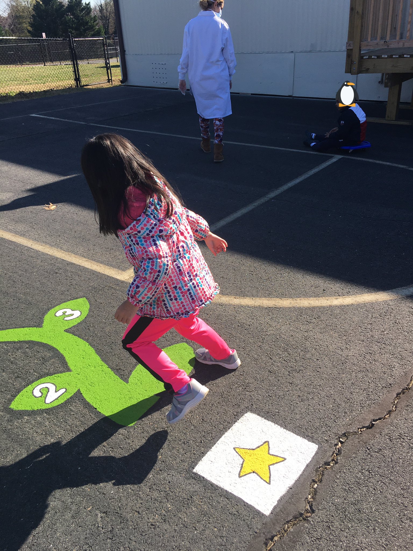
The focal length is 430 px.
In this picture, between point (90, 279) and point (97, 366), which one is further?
point (90, 279)

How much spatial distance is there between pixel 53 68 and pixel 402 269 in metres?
28.8

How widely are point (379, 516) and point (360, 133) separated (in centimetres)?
650

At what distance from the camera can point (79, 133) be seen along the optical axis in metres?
9.23

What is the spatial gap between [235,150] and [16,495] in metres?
6.64

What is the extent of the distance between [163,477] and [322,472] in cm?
76

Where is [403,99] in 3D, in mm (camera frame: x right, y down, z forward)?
(5154, -4600, 11352)

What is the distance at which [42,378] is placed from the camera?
2762 mm

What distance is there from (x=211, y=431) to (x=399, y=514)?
0.94 meters

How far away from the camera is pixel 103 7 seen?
63.3m

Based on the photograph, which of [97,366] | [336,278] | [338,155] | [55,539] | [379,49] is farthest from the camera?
[379,49]

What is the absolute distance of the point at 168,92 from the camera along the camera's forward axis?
50.9ft

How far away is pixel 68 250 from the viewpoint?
4.44 m

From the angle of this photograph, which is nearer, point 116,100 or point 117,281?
point 117,281

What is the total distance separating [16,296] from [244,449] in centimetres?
244

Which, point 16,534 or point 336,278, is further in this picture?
point 336,278

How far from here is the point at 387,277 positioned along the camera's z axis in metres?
3.70

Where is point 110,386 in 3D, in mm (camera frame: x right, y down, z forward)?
(-589, 684, 2682)

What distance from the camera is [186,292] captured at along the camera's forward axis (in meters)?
2.21

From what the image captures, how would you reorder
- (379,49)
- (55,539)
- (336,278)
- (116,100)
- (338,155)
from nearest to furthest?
(55,539)
(336,278)
(338,155)
(379,49)
(116,100)

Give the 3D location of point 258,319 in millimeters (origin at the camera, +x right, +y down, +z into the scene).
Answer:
(393, 328, 3270)

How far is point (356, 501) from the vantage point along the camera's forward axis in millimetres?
1924

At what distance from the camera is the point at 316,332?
308cm
